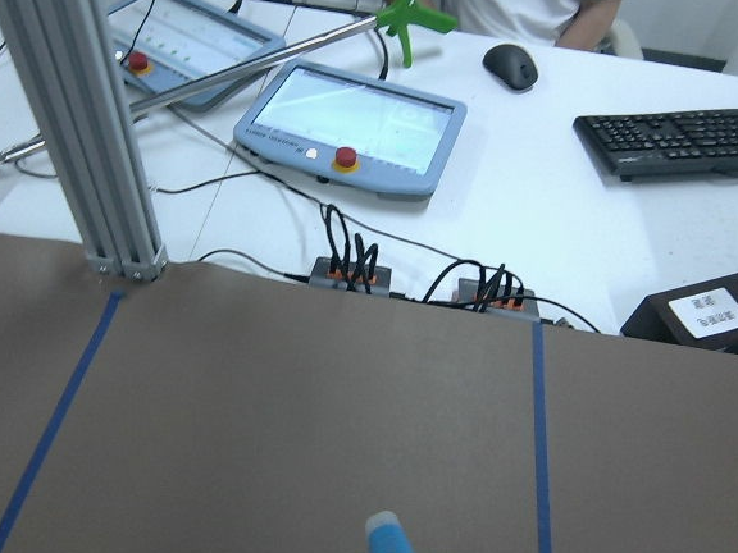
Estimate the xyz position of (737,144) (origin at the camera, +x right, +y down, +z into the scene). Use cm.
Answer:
(56.6, -20.4, 91.6)

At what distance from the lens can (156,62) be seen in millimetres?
909

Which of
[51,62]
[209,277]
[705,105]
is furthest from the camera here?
[705,105]

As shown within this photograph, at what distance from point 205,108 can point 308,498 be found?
635mm

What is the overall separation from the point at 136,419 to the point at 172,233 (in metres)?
0.32

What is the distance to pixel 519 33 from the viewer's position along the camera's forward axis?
1300 millimetres

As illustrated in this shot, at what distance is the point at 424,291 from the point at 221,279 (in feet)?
0.86

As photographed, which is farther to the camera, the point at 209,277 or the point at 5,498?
the point at 209,277

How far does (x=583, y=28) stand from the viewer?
1.29 meters

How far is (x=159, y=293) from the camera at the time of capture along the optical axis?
0.56 m

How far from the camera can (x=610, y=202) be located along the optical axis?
2.811 ft

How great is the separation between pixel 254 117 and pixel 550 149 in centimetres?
45.2

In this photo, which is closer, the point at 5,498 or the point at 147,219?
the point at 5,498

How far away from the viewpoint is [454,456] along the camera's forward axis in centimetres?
49.4

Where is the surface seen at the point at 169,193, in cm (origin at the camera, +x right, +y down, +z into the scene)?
(-26.8, -11.1, 78.9)

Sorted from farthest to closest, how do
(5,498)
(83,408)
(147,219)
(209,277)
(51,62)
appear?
(209,277) > (147,219) > (83,408) > (5,498) > (51,62)

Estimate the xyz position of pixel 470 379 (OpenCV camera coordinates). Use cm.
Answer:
(9.2, 9.3, 53.9)

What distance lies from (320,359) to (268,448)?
9.4 cm

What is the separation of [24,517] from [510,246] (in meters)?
0.61

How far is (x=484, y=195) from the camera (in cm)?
84.2

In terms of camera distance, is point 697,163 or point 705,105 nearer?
point 697,163

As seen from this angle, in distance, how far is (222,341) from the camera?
1.761ft

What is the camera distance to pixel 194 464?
468 mm
